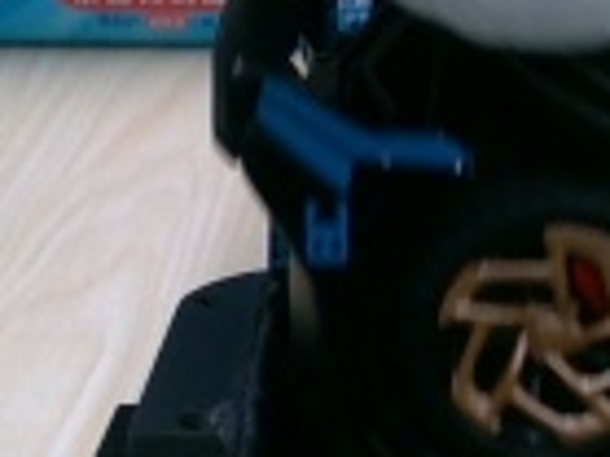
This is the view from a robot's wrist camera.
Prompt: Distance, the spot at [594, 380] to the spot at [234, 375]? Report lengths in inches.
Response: 1.2 in

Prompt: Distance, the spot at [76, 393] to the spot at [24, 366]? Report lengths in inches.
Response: 0.6 in

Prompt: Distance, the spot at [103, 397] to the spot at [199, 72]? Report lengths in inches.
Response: 4.8 in

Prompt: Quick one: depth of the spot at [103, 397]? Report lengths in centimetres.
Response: 22.1 cm

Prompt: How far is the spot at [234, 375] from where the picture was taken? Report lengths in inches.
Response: 3.3 in

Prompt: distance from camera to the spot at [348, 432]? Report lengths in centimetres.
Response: 8.0 cm

